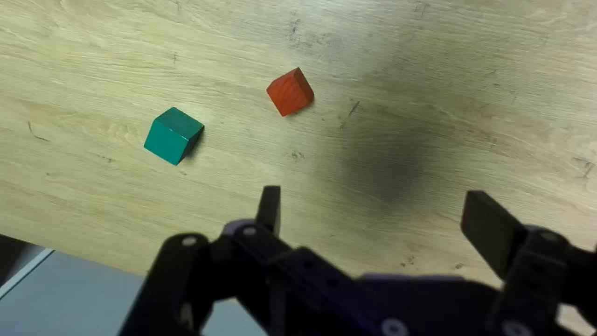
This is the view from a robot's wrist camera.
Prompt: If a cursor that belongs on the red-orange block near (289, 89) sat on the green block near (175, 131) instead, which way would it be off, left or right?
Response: Left.

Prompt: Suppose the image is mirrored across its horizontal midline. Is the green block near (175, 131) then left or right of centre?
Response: Left.

